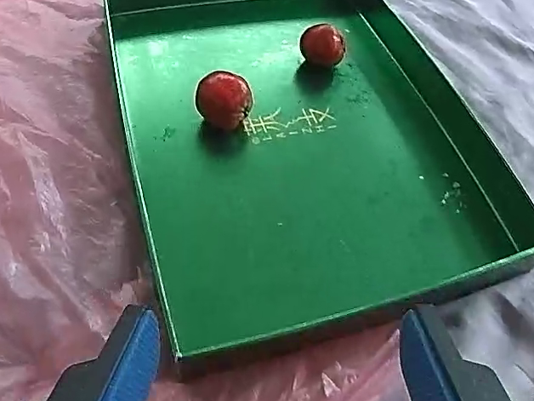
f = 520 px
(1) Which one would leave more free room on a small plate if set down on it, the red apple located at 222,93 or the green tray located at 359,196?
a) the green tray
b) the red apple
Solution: b)
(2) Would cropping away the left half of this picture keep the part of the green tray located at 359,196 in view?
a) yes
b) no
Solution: a)
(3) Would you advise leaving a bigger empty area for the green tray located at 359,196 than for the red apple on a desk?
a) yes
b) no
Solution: a)
